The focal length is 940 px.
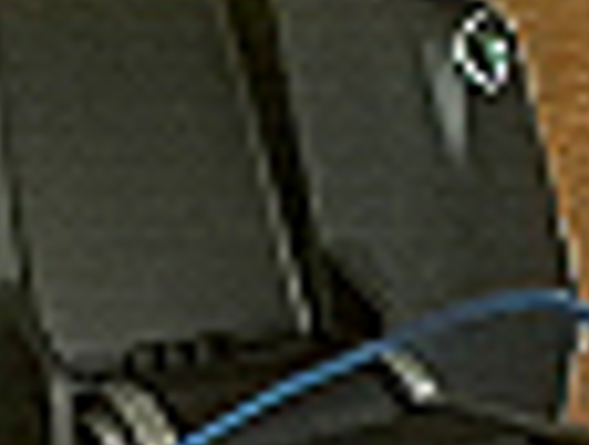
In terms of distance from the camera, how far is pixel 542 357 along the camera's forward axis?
679 mm

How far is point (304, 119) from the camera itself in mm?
597

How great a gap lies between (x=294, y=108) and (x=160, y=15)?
10.8cm

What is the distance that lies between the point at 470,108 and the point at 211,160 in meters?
0.206

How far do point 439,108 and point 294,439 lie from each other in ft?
1.053

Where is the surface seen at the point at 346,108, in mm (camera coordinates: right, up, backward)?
(33, 75, -618)

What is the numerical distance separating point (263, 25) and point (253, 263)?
0.511 ft

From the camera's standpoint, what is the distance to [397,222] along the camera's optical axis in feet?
2.045

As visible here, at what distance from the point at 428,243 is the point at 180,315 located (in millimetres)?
183

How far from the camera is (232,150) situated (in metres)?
0.603

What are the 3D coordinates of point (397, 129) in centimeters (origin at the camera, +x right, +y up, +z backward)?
(6.9, 6.4, -64.1)

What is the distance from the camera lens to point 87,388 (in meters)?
0.430

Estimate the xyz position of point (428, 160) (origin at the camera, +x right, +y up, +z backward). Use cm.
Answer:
(9.1, 4.3, -65.2)

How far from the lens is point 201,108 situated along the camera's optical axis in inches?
23.58

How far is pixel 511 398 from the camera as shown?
648mm

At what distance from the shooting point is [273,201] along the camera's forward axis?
60.5 centimetres

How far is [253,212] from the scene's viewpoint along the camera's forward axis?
1.966ft
